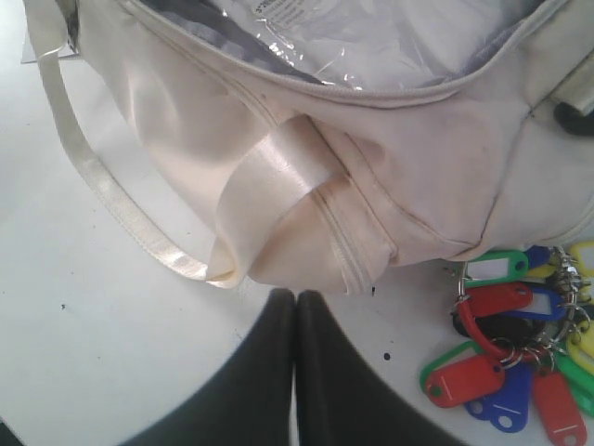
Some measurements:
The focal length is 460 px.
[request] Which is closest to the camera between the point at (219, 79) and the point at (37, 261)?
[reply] the point at (219, 79)
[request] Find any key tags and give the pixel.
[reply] (521, 368)
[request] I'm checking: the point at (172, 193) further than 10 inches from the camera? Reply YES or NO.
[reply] YES
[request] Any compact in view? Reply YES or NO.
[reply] NO
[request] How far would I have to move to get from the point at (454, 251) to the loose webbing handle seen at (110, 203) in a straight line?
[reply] 10.1 inches
